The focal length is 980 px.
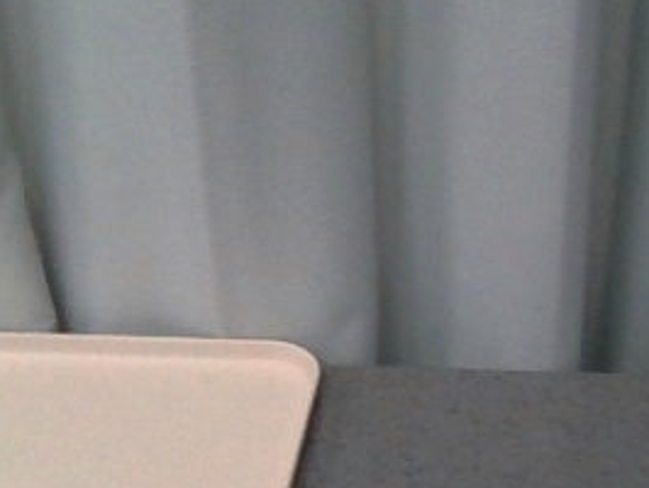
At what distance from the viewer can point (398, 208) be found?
551 mm

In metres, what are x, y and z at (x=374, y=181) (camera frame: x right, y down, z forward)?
(0.028, -0.033, 0.539)

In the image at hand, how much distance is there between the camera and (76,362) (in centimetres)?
60.2

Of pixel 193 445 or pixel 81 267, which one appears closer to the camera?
pixel 193 445

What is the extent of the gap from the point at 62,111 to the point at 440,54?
0.198 meters

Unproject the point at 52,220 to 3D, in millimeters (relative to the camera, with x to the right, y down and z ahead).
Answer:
(-152, -11, 576)

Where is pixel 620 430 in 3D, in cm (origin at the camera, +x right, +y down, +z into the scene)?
(16.3, 10.2, 51.6)

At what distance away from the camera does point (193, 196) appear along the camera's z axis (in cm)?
54.2

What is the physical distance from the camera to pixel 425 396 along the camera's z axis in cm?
55.8

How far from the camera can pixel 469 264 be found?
55.1 cm

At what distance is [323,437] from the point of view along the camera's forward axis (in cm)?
52.5

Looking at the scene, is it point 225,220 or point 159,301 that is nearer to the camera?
point 225,220

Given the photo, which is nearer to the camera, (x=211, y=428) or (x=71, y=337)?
(x=211, y=428)

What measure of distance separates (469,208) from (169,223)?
165 mm

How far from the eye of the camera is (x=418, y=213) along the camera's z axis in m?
0.549

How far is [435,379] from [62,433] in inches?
8.34

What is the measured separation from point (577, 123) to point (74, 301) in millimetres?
311

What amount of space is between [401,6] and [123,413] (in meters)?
0.266

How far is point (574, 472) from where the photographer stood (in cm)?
48.4

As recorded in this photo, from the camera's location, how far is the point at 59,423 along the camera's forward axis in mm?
547

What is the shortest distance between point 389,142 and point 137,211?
0.468 ft
